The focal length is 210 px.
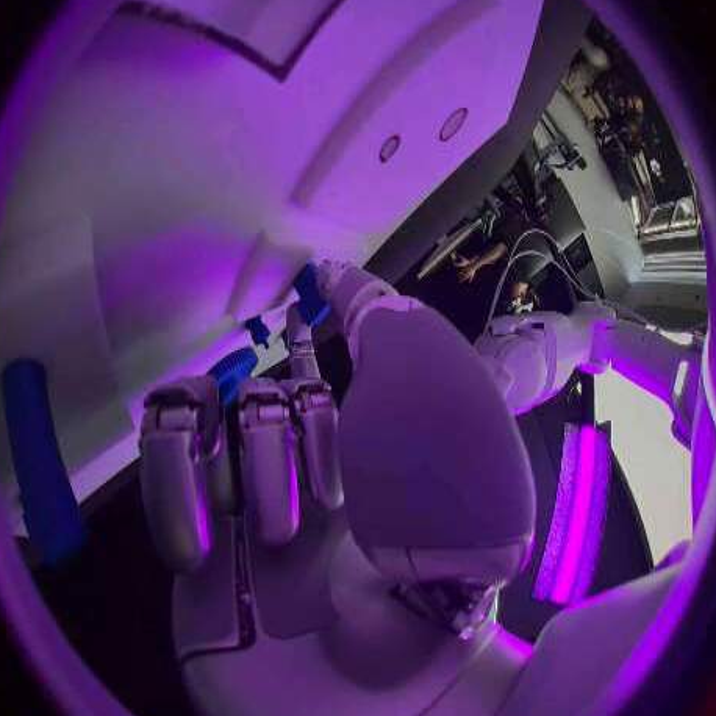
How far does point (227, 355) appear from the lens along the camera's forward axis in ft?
0.501

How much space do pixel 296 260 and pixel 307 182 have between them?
44mm

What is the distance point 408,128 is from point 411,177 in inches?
1.97

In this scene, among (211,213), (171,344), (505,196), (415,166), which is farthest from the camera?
(505,196)

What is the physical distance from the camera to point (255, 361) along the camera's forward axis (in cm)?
18.3

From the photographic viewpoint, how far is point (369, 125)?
0.200 feet

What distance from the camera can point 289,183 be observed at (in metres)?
0.071

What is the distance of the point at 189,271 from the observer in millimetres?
64

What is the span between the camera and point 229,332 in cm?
12.8

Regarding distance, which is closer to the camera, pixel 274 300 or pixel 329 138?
pixel 329 138

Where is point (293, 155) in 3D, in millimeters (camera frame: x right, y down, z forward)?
(-23, -59, 61)

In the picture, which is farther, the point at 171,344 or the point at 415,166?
the point at 415,166

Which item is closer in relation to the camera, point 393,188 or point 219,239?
point 219,239

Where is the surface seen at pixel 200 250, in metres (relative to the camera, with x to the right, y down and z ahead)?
(-0.059, -0.033, 0.062)

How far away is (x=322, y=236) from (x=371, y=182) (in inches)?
1.49

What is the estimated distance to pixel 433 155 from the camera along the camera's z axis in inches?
4.39

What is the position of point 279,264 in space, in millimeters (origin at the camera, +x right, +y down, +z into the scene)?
(-42, -40, 103)

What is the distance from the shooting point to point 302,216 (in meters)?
0.090

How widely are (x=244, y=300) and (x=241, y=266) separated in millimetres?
18

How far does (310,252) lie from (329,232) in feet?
0.049

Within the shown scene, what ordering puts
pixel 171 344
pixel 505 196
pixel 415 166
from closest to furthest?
pixel 171 344, pixel 415 166, pixel 505 196

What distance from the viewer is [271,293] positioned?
0.119 metres
